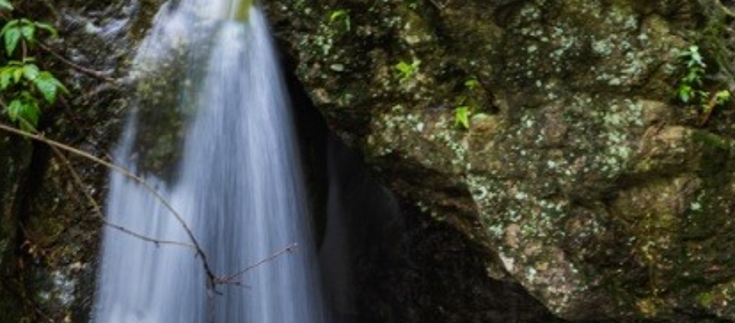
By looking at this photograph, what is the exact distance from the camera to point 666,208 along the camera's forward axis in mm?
4166

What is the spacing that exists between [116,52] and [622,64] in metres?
1.99

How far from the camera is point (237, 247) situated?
4654mm

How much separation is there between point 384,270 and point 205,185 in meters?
1.13

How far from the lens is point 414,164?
14.7 feet

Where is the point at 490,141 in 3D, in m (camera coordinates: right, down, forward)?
(0.47, -0.08, 4.29)

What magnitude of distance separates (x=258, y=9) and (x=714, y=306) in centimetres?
215

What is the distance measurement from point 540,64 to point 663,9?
1.61 feet

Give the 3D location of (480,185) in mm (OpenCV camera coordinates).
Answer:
(433, 91, 4329)

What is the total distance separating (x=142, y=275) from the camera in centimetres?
458

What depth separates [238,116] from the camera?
4640 mm

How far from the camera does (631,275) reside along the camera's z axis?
4.32m

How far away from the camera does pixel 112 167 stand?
446cm

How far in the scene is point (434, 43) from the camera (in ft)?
14.1

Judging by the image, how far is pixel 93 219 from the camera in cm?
461

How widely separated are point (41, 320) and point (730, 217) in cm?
267

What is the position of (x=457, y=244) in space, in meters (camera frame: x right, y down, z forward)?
(0.41, 0.38, 5.17)

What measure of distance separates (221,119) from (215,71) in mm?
191
